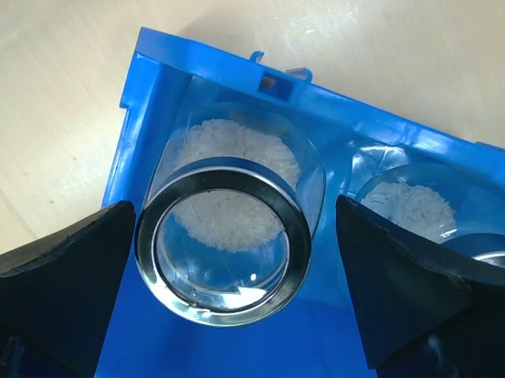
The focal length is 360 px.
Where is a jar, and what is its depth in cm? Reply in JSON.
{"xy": [227, 225], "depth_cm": 14.2}
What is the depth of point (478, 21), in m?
0.221
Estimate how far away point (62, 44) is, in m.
0.227
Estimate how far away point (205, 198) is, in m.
0.140
